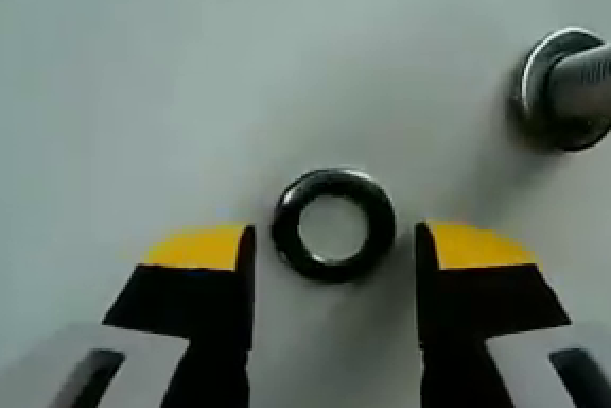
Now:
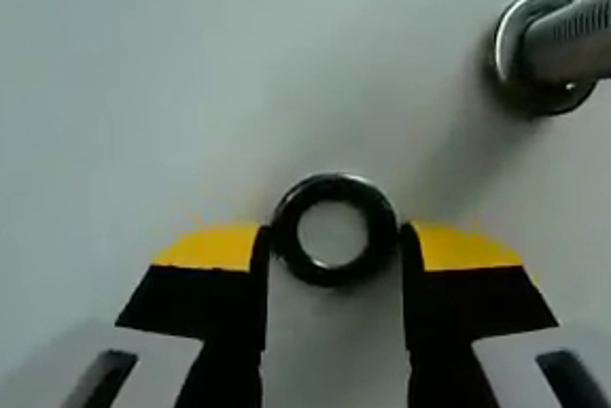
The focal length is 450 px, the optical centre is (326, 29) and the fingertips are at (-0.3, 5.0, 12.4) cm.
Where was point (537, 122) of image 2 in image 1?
[555, 156]
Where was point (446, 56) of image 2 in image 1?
[467, 85]
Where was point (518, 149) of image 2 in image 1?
[535, 180]
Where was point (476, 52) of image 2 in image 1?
[501, 87]
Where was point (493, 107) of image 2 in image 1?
[513, 138]
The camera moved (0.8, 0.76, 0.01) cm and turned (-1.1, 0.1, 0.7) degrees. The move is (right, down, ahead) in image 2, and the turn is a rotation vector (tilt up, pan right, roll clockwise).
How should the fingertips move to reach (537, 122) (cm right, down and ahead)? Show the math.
Same point in image 1: (555, 156)
Lens distortion: too large to triangulate
Depth by eye ~ 13.1 cm
Right of the camera ~ 6.8 cm
Down from the camera ~ 3.0 cm
Offset = (right, down, depth) - fingertips = (6.8, 3.0, 13.1) - (-0.3, 5.0, 12.4) = (7.1, -2.0, 0.7) cm
Is that point where the fingertips would close? no
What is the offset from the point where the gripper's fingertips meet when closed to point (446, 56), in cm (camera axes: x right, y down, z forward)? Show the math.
Same point in image 1: (467, 85)
Lens distortion: too large to triangulate
Depth by eye ~ 13.5 cm
Right of the camera = (x - centre x) * depth / focal length = (446 - 326) * 13.5 / 450 = 3.6 cm
Down from the camera = (y - centre y) * depth / focal length = (56 - 29) * 13.5 / 450 = 0.8 cm
Offset = (right, down, depth) - fingertips = (3.6, 0.8, 13.5) - (-0.3, 5.0, 12.4) = (3.9, -4.2, 1.1) cm
Is that point where the fingertips would close? no
